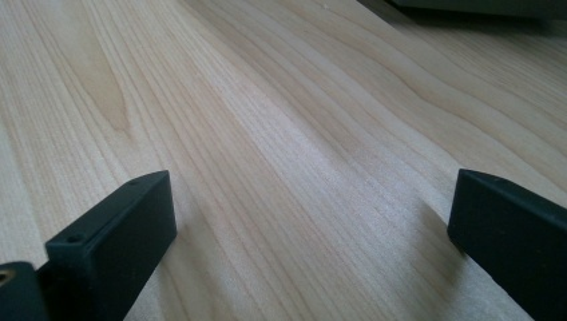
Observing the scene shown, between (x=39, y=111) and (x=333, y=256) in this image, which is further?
(x=39, y=111)

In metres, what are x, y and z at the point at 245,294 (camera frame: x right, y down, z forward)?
(-0.012, 0.042, 0.091)

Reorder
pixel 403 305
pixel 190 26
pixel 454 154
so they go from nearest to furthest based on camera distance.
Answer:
pixel 403 305
pixel 454 154
pixel 190 26

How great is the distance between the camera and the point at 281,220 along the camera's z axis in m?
0.102

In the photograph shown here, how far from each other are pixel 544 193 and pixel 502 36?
0.294 ft

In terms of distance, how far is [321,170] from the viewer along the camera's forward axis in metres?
0.112

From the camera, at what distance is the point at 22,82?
12.7 centimetres

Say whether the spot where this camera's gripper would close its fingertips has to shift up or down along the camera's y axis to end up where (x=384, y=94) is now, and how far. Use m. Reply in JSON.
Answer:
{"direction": "up", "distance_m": 0.036}

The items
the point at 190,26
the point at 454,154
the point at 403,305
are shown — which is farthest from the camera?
the point at 190,26

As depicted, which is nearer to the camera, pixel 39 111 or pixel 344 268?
pixel 344 268

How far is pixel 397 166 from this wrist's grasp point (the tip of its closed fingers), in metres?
0.036

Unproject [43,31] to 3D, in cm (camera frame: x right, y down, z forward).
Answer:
(-11.8, -6.4, 14.3)

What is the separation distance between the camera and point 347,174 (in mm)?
111

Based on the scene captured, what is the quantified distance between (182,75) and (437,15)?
141 millimetres

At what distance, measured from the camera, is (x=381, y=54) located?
0.471 ft

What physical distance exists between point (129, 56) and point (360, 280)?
13.8 cm

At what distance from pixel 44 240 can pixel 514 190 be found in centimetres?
13.9

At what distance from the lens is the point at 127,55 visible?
0.450ft

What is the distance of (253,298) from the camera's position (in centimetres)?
9.0

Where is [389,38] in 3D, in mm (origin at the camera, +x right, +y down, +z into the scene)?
(55, -63, 149)

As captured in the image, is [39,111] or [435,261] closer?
[435,261]

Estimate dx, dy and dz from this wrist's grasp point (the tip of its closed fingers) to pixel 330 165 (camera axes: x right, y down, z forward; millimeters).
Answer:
(10, -5, 1)

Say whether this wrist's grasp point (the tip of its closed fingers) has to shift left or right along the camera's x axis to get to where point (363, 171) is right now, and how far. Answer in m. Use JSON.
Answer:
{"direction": "right", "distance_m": 0.022}

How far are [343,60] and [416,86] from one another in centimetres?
3.6

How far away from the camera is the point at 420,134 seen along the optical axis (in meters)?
0.121

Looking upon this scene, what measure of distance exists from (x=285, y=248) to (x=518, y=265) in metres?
0.062

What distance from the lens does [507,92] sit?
0.437ft
